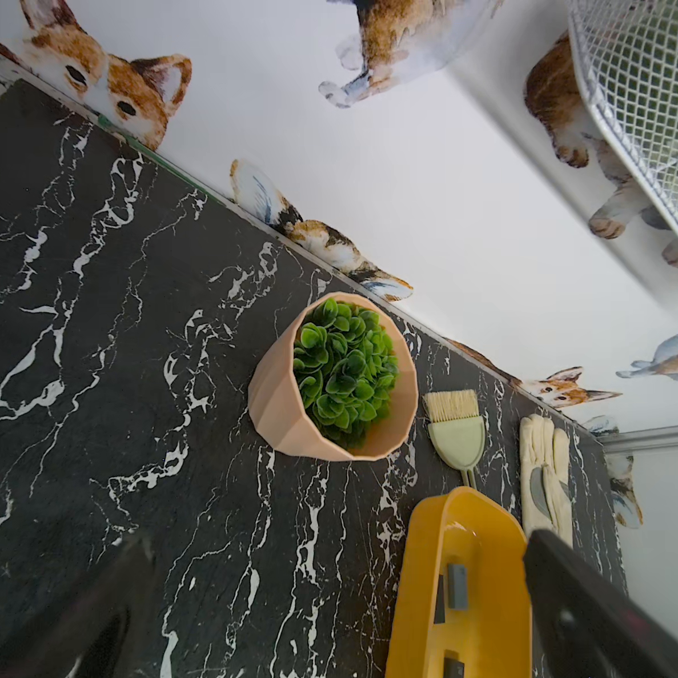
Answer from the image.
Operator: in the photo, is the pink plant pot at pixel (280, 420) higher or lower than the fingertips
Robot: higher
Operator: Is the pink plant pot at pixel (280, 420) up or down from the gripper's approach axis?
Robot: down
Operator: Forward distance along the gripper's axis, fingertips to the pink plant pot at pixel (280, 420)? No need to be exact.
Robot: approximately 7 inches
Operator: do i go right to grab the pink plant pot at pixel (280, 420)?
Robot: no
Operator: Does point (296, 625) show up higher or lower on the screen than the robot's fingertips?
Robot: lower
